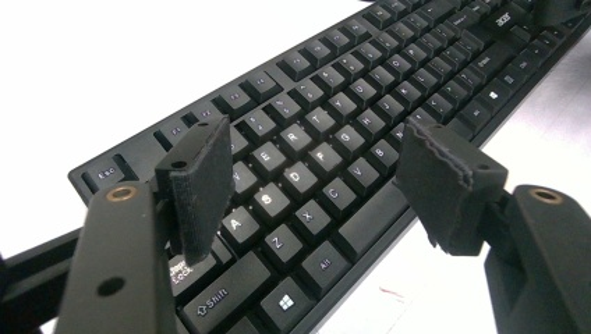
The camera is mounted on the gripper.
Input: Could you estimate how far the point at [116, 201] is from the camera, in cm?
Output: 7.2 cm.
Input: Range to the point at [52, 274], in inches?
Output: 2.5 in.
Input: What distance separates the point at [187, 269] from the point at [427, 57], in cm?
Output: 20.0 cm.
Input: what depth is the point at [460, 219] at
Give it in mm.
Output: 80 mm.
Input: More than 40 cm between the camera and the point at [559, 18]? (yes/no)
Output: No.
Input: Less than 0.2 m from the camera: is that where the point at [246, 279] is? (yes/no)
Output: Yes.
